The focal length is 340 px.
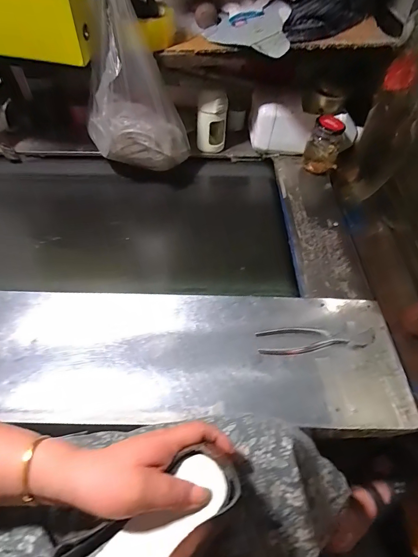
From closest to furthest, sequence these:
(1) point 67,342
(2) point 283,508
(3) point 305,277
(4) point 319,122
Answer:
(2) point 283,508
(1) point 67,342
(3) point 305,277
(4) point 319,122

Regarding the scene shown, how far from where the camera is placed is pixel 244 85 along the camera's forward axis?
948 millimetres

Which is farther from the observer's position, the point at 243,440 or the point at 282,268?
the point at 282,268

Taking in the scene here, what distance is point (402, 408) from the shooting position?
0.502 metres

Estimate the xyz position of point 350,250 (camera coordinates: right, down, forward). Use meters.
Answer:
(0.302, -0.060, 0.728)

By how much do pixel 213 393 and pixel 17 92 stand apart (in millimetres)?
951

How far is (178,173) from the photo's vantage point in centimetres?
89.2

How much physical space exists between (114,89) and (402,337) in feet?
2.523

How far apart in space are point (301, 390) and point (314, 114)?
0.702 metres

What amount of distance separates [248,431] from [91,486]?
176 millimetres

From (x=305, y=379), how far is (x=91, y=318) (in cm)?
36.6

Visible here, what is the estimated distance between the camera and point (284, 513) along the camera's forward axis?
36.4 cm

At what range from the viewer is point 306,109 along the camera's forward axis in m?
0.869

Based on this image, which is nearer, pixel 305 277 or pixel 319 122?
pixel 305 277

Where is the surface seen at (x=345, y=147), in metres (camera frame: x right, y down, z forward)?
(0.363, -0.349, 0.909)

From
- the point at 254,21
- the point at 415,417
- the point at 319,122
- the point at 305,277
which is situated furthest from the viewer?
the point at 319,122

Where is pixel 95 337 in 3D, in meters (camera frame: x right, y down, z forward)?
(-0.189, 0.098, 0.567)

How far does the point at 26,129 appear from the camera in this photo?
40.83 inches

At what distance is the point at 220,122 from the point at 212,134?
1.38 inches

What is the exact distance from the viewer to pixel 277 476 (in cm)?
36.3

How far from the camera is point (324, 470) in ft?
1.539

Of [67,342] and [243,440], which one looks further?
[67,342]

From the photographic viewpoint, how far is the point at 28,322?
0.580 m
